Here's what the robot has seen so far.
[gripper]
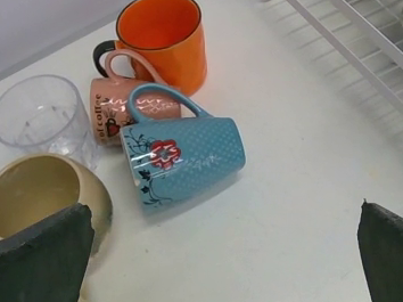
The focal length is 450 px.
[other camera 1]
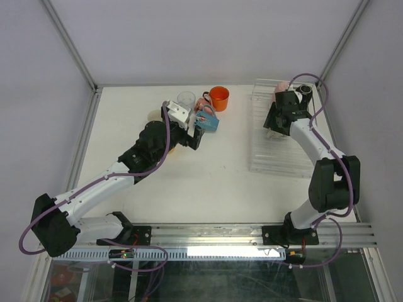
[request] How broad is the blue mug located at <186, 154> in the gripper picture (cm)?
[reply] 10.3 centimetres.
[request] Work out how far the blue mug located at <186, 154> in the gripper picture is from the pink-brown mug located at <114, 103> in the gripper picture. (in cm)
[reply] 9.9 centimetres.
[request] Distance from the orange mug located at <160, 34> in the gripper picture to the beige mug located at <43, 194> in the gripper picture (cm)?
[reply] 22.3 centimetres.
